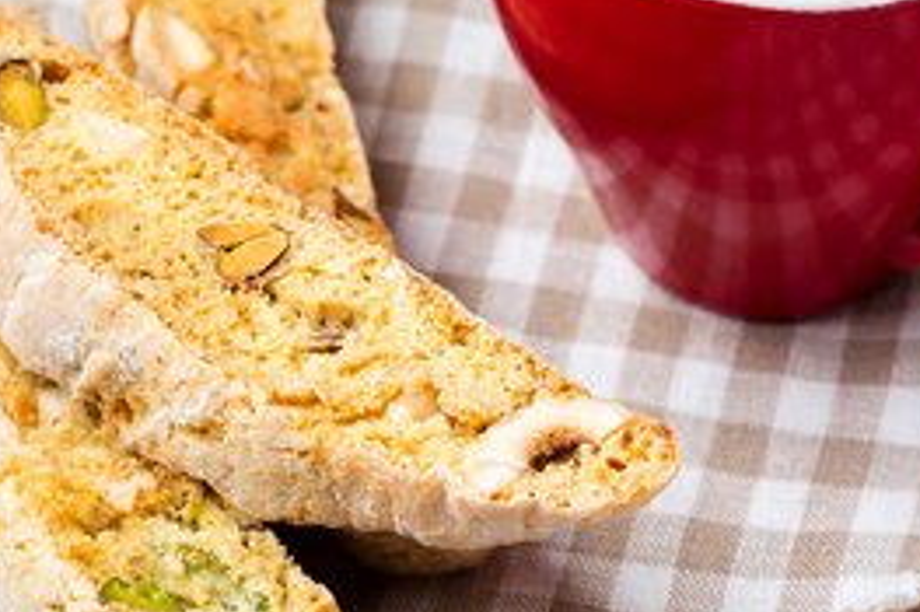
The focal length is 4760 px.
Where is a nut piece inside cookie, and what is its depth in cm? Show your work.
Location: (536, 438)
Opposite edges: (466, 470), (617, 407)
Span in pixels = sqrt((617 - 466)**2 + (470 - 407)**2) = 164 px
Physical span ~ 1.7 cm
Depth = focal length * physical span / span in pixels = 4760 * 1.7 / 164 = 49.3 cm
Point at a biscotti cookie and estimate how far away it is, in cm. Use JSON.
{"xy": [229, 302], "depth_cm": 50.2}
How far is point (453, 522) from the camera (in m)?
0.486
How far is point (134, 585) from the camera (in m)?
0.488
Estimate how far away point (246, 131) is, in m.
0.533
